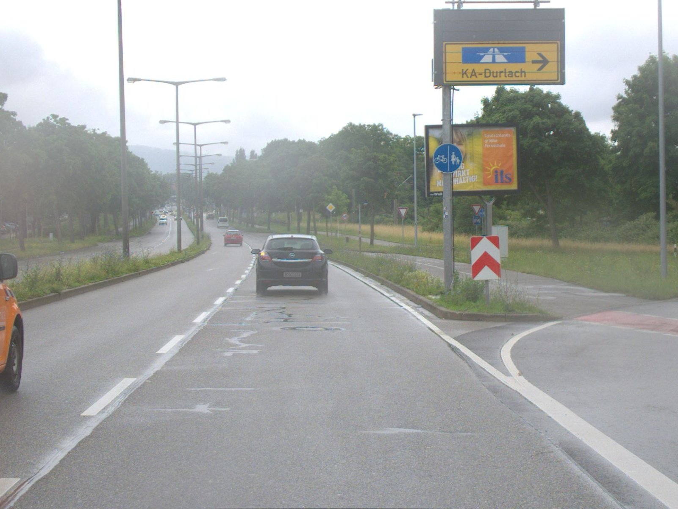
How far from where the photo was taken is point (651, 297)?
32.7 m

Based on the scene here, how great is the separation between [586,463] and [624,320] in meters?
16.4

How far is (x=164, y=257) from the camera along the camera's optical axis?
189 ft

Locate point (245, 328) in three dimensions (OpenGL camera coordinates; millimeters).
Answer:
(-1430, -1125, -22264)

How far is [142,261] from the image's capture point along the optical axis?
4701 centimetres

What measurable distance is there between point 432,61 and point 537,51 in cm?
209

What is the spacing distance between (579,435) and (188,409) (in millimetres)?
3333

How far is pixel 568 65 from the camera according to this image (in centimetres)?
2872

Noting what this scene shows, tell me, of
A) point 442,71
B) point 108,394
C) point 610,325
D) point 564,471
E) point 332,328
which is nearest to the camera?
point 564,471

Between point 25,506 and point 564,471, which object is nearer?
point 25,506

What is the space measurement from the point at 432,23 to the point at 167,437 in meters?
19.3

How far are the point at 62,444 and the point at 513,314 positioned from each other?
15.2 meters

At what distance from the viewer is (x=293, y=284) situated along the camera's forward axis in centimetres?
3316

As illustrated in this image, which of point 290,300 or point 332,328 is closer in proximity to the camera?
point 332,328

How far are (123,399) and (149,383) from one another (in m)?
1.27

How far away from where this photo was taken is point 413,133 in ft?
95.2

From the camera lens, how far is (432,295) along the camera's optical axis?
101 feet

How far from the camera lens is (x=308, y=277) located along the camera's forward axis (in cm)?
3309

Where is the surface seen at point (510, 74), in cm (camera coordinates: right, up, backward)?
(339, 353, -2877)

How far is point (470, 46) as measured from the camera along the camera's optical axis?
28.7 metres

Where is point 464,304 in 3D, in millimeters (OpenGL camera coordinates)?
(2215, -878, -25713)

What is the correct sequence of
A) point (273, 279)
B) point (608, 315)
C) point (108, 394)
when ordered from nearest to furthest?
point (108, 394), point (608, 315), point (273, 279)

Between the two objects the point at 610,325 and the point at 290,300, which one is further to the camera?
the point at 290,300
